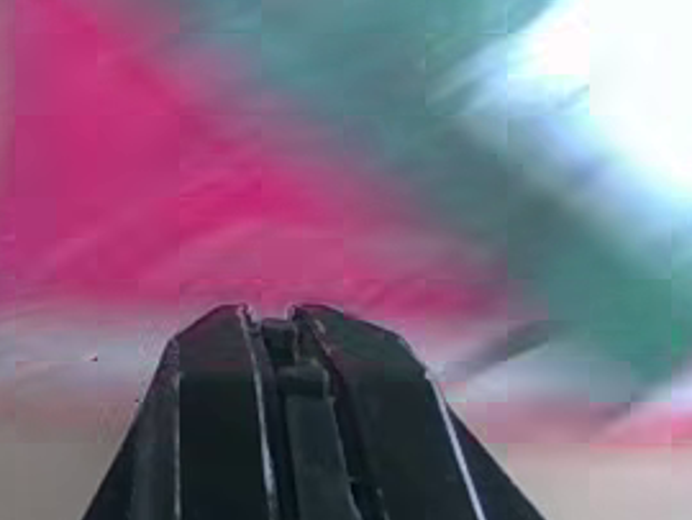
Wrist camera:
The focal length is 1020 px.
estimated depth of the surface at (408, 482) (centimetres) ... 7
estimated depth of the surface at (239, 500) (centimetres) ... 6
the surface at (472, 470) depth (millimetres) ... 71
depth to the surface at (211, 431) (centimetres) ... 7
